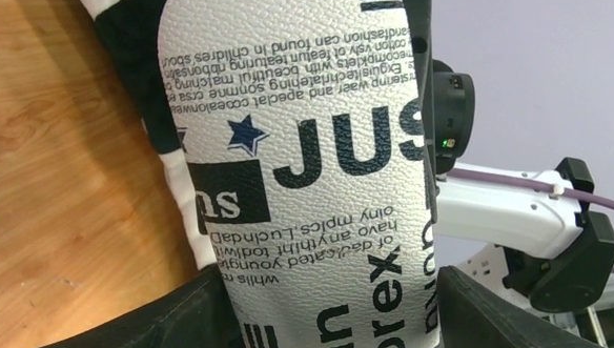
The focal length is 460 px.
From the viewpoint of this photo, the point at x=497, y=66 is 68.8 cm away.
From the viewpoint of this photo, the point at x=126, y=70 is 45.9 cm away.
From the viewpoint of this photo, the point at x=549, y=66 is 66.8 cm away.
From the viewpoint of this photo, the point at x=257, y=251 is 11.3 cm away.
From the viewpoint of this photo, the point at x=119, y=196 is 47.7 cm away.
From the viewpoint of this photo, the point at x=345, y=104 is 10.5 cm away.
The distance from the point at x=484, y=22 to the point at x=497, y=66 is 6.9 cm.
